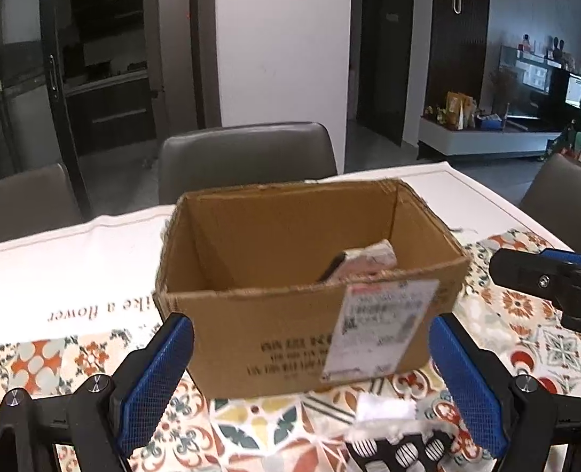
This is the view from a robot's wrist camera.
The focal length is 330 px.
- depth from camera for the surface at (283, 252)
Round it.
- 0.36 m.
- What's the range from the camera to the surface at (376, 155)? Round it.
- 2.65 m.
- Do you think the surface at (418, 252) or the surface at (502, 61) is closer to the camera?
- The surface at (418, 252).
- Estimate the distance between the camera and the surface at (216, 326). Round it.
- 0.21 m.
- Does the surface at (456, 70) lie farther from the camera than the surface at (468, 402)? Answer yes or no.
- Yes.
